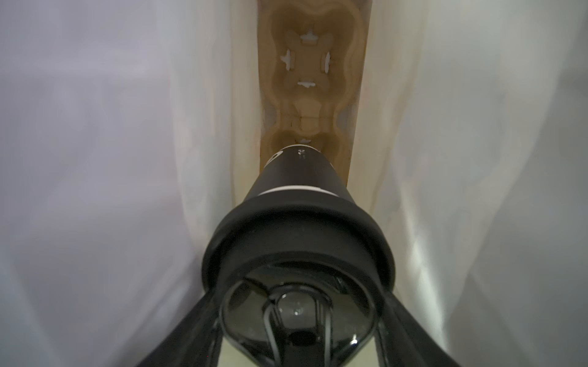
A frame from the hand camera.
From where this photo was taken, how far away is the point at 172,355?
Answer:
52 mm
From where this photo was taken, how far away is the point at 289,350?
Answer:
71 mm
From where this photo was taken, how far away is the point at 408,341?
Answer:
52 mm
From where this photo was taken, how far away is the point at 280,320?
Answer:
69 mm
